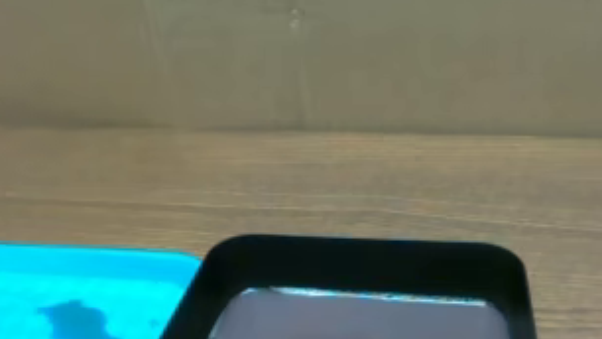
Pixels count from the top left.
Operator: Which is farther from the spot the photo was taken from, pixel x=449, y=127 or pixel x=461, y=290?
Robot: pixel x=449, y=127
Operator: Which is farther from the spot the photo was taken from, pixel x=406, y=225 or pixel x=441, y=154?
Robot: pixel x=441, y=154
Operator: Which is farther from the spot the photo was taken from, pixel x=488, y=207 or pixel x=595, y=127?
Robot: pixel x=595, y=127
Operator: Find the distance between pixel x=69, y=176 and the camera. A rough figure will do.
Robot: 60 centimeters
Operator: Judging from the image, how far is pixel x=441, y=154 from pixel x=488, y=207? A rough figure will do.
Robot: 10 centimeters
